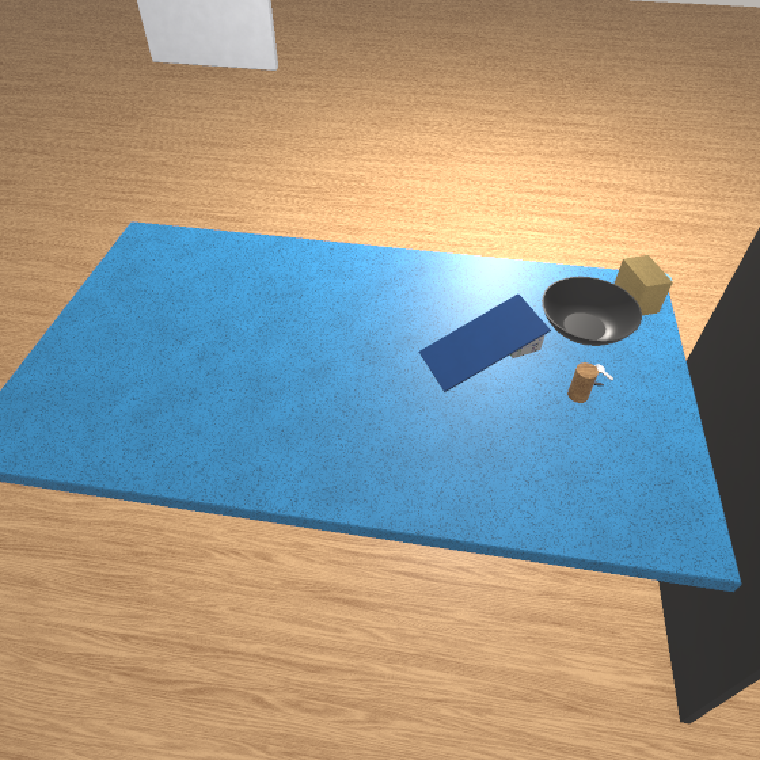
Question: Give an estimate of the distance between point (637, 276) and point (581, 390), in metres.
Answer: 0.30 m

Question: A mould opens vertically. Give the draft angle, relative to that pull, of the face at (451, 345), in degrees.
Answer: 69 deg

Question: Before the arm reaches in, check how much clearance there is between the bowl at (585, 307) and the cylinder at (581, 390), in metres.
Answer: 0.07 m

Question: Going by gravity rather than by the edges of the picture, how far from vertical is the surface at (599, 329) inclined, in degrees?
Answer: 89 deg

